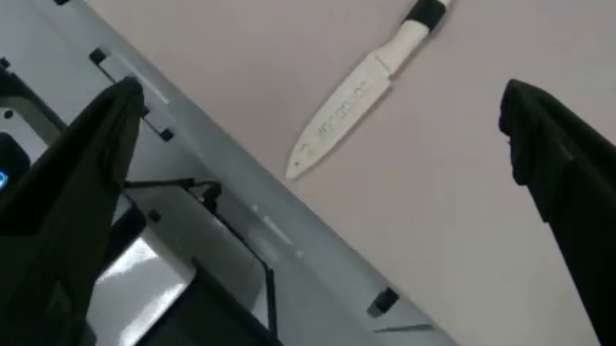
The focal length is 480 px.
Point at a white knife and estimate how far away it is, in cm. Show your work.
Location: (374, 82)
Endpoints: (355, 66), (385, 93)
Size in the image = sqrt((385 - 355)**2 + (93 - 66)**2) = 40 px
Physical size ~ 2.6 cm
Distance = focal length * physical size / size in the image = 480 * 2.6 / 40 = 31.2 cm
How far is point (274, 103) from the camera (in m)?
0.32
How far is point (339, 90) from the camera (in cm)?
30.6
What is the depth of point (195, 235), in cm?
89.2
